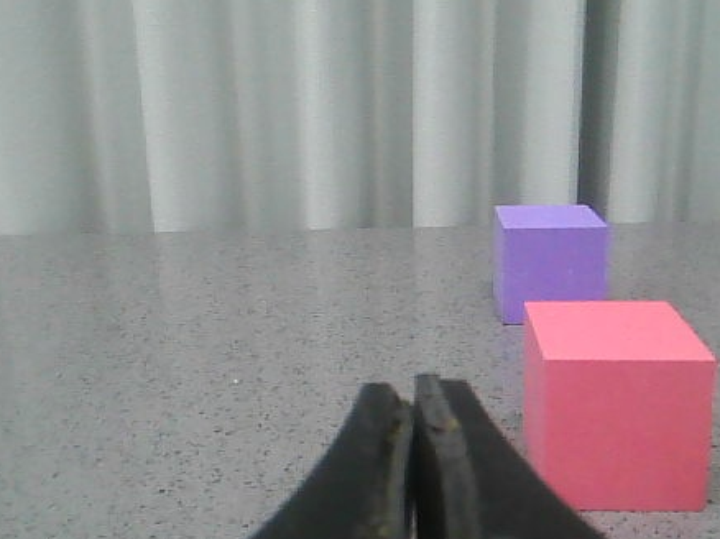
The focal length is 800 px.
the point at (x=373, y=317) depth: 50.3 centimetres
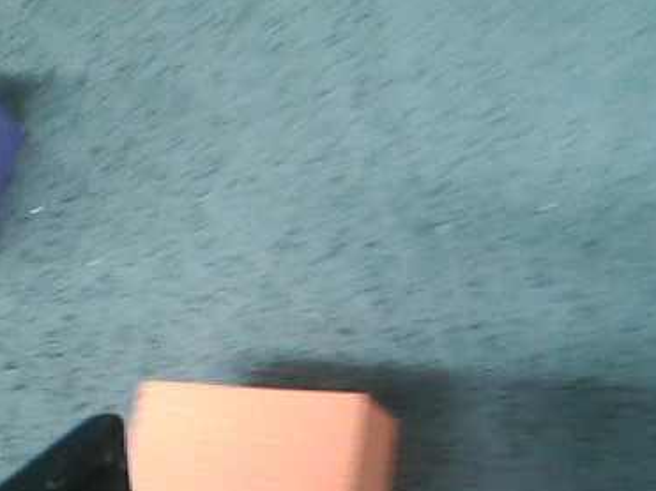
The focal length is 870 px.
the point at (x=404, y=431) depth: 28.1 centimetres
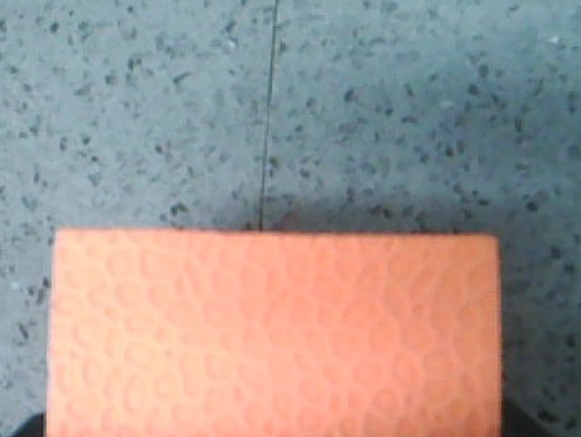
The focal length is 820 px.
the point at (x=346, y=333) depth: 10.1 centimetres
